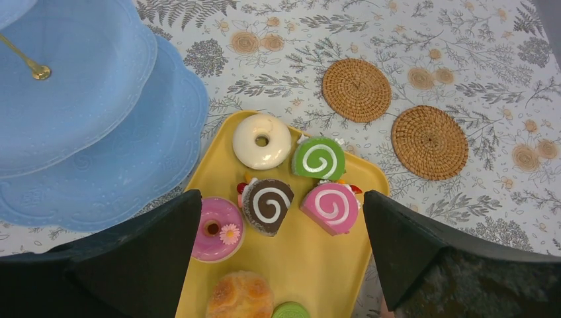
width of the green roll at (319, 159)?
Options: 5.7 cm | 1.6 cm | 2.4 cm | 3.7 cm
5.7 cm
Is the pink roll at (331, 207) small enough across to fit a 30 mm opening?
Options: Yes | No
No
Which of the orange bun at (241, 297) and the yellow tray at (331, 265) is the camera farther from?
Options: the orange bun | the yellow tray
the yellow tray
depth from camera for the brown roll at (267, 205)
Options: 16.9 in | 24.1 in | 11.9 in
11.9 in
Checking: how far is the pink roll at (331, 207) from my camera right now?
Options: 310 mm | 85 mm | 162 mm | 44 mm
310 mm
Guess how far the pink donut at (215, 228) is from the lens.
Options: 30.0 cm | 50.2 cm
30.0 cm
